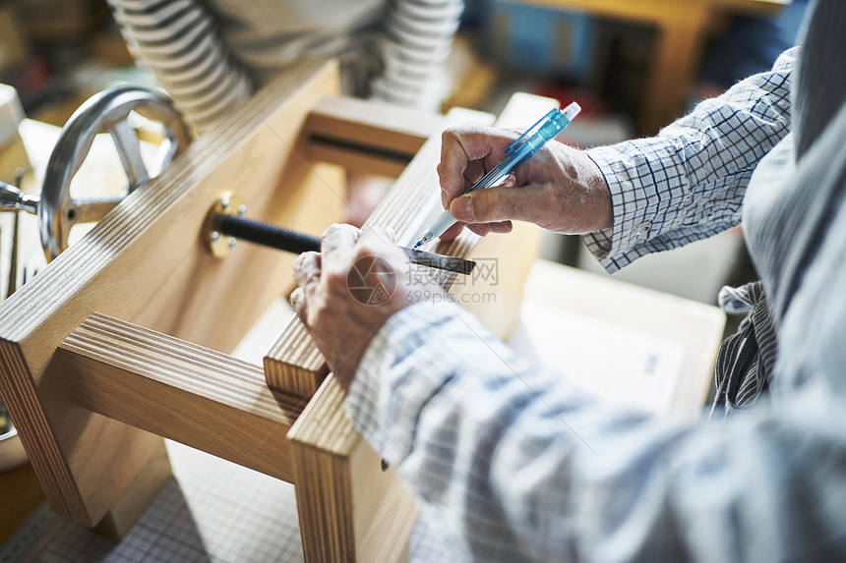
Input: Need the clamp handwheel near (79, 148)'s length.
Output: 13 cm
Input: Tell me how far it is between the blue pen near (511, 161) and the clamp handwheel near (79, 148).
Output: 31 cm
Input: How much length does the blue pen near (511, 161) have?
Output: 15 cm
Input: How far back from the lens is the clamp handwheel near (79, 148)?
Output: 65 cm
